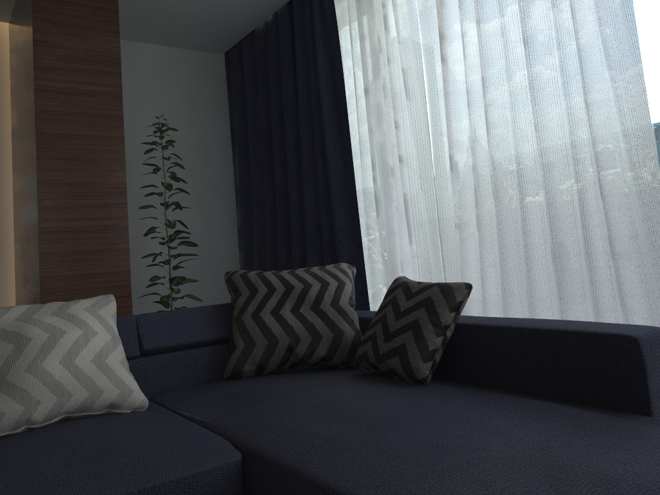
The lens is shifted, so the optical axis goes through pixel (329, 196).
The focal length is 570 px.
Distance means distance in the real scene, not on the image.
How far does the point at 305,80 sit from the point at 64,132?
1551 mm

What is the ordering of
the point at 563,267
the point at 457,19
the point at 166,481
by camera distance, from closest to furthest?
the point at 166,481 → the point at 563,267 → the point at 457,19

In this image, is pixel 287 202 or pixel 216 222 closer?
pixel 287 202

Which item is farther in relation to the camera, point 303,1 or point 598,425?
point 303,1

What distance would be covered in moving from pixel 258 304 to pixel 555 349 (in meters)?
1.18

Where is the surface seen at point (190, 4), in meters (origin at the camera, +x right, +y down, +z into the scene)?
(-0.95, -1.31, 3.89)

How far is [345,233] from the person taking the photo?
3503 mm

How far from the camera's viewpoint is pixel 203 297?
4.47 meters

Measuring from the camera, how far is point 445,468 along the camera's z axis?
1175 millimetres

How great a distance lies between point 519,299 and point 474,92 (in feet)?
3.29

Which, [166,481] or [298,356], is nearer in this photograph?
[166,481]

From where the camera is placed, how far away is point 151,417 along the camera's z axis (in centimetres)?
178

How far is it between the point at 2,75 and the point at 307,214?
2350 millimetres

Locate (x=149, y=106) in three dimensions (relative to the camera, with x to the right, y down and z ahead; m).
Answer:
(-1.40, -0.70, 4.42)

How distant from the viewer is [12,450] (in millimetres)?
1527

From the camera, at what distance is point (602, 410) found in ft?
4.96

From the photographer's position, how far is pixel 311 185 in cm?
379

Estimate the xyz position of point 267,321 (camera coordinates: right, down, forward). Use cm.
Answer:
(-25, 50, 230)

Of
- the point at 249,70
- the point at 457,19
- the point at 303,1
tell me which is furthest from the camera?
the point at 249,70

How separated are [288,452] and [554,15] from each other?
6.55 ft

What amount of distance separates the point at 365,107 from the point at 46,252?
1.96 meters

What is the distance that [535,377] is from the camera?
1739 mm

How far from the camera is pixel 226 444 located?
4.99ft
